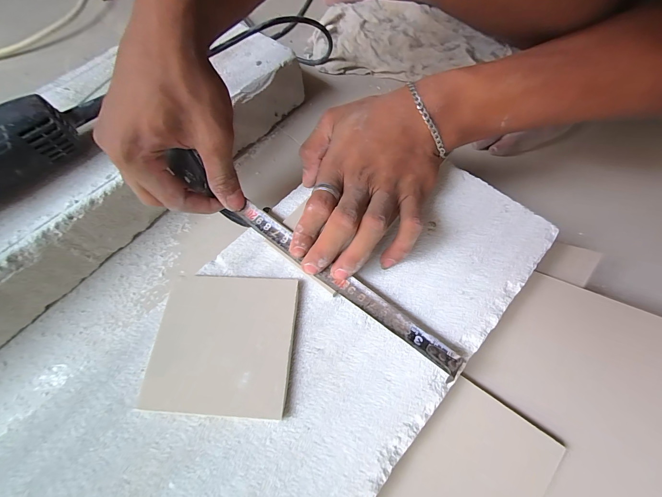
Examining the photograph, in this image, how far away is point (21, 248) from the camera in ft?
0.857

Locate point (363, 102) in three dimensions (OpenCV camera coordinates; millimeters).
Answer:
(28, -123, 250)

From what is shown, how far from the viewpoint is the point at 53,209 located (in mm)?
274

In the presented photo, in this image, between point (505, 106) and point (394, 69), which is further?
point (394, 69)

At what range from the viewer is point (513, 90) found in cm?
21.6

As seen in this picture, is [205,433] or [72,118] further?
[72,118]

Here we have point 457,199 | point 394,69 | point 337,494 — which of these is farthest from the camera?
point 394,69

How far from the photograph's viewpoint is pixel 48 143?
0.864 feet

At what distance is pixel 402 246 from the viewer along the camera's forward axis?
0.736 feet

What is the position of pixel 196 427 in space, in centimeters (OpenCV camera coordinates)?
(-9.1, 12.1, 19.9)

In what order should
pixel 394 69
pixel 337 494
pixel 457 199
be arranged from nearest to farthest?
1. pixel 337 494
2. pixel 457 199
3. pixel 394 69

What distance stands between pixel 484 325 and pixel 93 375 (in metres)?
0.290

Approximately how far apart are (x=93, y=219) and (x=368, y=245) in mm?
273

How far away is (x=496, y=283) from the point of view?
0.236 meters

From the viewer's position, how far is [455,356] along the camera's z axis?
205 mm

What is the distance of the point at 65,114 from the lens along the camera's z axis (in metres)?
0.276

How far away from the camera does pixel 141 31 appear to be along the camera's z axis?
0.185 m

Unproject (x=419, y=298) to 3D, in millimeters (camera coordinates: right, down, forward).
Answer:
(70, 40, 233)

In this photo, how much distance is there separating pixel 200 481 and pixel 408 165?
0.264 m

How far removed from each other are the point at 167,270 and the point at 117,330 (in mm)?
74

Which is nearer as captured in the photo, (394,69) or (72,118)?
(72,118)

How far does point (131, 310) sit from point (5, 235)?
4.76 inches

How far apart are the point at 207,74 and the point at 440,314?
239mm
